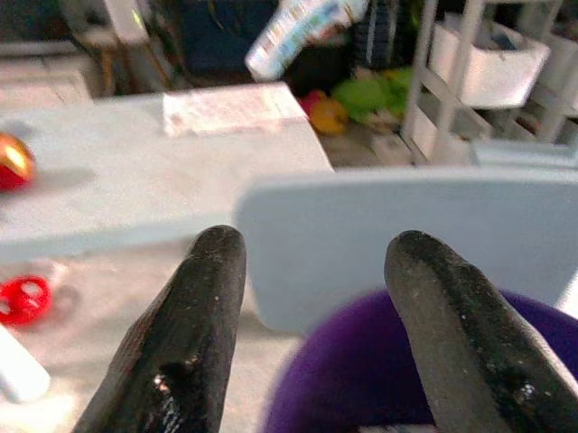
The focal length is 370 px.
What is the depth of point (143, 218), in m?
0.565
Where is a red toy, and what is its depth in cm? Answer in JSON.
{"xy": [13, 160], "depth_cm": 58.1}
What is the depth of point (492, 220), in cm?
36.0
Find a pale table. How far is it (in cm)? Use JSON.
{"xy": [118, 170], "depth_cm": 66.8}
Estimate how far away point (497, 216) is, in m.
0.357
